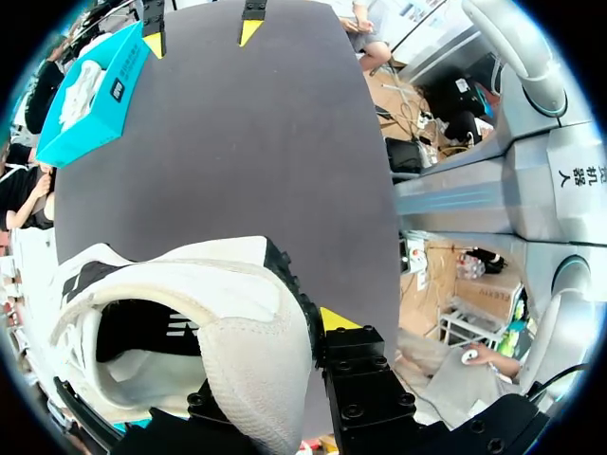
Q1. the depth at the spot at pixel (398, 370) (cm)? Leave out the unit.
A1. 75

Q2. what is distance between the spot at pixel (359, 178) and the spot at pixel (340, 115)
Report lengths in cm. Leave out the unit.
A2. 16

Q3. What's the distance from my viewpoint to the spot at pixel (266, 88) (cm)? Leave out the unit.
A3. 37

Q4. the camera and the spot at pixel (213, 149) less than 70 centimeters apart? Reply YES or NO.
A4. YES

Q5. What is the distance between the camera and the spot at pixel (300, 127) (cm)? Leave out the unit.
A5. 39

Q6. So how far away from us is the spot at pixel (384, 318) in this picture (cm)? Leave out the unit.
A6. 45

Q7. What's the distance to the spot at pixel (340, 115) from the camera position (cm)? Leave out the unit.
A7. 41

